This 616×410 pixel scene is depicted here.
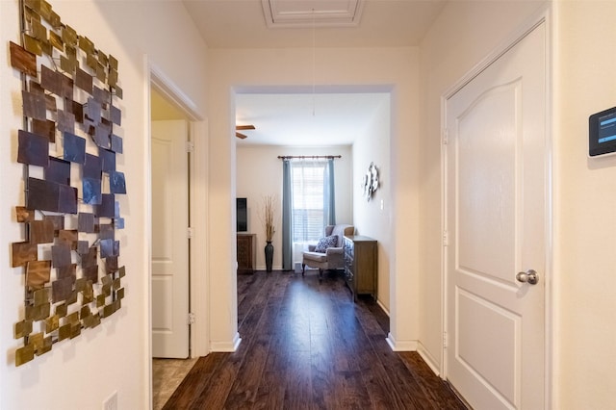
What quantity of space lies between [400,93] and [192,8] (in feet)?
5.98

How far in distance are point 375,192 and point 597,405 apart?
3.28 metres

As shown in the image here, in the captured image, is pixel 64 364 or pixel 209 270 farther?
pixel 209 270

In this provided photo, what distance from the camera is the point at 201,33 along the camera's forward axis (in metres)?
2.38

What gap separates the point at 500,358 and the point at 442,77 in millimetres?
1926

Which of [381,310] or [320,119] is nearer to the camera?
[381,310]

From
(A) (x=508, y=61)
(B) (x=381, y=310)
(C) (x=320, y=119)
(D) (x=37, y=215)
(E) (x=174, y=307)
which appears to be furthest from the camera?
(C) (x=320, y=119)

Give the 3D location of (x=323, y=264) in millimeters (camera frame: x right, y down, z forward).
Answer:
(304, 1132, 5445)

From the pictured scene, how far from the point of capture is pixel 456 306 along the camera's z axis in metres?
1.99

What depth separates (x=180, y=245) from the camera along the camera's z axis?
2457mm

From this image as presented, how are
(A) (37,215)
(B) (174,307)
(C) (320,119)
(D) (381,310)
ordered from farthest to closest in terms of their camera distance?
(C) (320,119), (D) (381,310), (B) (174,307), (A) (37,215)

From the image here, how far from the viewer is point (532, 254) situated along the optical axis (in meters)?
1.34

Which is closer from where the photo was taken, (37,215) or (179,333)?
(37,215)

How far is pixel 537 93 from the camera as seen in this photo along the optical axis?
1297mm

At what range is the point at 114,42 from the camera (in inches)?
51.2

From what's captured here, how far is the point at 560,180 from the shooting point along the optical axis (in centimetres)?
119

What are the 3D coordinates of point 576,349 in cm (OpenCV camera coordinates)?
(105, 57, 112)

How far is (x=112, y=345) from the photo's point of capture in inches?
50.3

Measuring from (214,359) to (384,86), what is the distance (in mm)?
2868

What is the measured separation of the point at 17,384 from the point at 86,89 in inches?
39.9

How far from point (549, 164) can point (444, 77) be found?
1232 millimetres

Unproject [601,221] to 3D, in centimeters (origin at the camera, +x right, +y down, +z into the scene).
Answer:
(106, 6, 103)

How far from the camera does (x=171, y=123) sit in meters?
2.47
